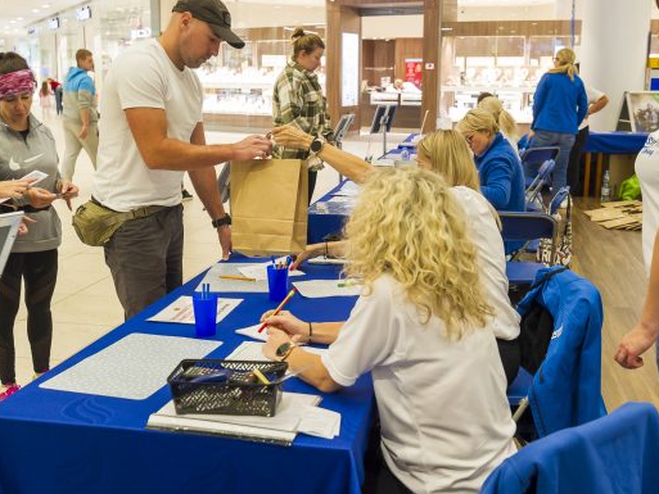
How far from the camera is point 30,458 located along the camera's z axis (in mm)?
1659

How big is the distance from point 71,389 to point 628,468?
1136 mm

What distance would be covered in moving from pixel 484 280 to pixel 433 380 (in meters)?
0.63

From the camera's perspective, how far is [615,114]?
9680mm

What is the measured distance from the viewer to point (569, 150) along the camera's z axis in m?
7.99

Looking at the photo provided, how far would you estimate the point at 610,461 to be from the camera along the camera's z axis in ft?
4.23

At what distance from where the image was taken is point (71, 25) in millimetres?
28970

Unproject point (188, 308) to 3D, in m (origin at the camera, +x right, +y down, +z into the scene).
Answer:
(-0.41, 0.18, 2.36)

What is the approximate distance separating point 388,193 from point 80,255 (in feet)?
15.8

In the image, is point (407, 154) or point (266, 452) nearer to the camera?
point (266, 452)

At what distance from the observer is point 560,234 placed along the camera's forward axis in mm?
5955

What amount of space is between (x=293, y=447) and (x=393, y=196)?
1.86 ft

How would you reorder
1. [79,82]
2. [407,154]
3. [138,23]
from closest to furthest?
[407,154], [79,82], [138,23]

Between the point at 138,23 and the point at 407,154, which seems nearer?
the point at 407,154

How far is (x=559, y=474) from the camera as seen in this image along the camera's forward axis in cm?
123

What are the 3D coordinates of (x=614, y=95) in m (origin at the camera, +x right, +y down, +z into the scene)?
(3.41, -1.81, 9.71)

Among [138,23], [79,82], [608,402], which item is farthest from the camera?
[138,23]

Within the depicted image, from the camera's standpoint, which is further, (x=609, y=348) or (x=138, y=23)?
(x=138, y=23)

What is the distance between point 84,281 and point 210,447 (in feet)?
13.4

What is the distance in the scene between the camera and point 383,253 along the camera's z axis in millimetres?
1702

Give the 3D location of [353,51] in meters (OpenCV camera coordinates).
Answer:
(0.49, -3.89, 16.21)

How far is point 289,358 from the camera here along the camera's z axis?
5.96 feet

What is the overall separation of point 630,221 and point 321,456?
6.59 m
